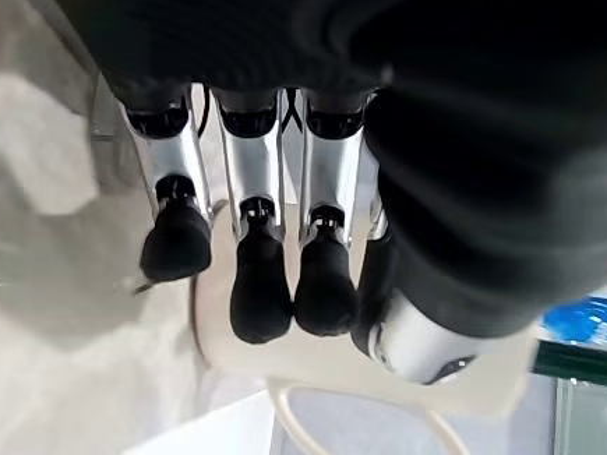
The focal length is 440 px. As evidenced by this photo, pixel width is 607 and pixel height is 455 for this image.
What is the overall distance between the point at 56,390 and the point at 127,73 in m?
0.093

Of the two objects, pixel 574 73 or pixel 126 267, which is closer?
pixel 574 73

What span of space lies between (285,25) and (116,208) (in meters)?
0.108

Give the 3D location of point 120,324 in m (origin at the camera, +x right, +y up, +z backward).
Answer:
(-0.065, -0.035, -0.151)

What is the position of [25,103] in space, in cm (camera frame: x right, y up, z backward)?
(-6.6, 2.9, -10.8)

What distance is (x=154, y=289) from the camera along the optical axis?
0.573 feet

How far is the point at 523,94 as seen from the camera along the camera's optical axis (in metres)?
0.046

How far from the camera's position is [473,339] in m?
0.096

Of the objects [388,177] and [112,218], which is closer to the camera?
[388,177]

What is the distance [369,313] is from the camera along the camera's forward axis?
12.5 cm

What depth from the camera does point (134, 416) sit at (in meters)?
0.164

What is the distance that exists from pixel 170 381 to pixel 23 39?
145 millimetres

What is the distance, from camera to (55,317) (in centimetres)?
11.9

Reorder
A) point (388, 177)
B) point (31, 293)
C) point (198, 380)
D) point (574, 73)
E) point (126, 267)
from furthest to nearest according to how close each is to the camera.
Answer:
point (198, 380), point (126, 267), point (31, 293), point (388, 177), point (574, 73)

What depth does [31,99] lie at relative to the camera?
109mm

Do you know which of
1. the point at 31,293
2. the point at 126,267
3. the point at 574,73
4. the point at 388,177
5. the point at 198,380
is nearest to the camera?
the point at 574,73

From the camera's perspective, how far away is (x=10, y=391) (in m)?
0.104

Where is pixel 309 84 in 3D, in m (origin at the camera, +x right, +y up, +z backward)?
(0.001, 0.022, -0.073)

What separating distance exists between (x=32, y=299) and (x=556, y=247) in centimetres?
11.7

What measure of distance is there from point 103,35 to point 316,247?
0.290ft

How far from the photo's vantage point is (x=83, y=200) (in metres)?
0.130

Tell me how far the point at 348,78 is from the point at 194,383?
203 mm
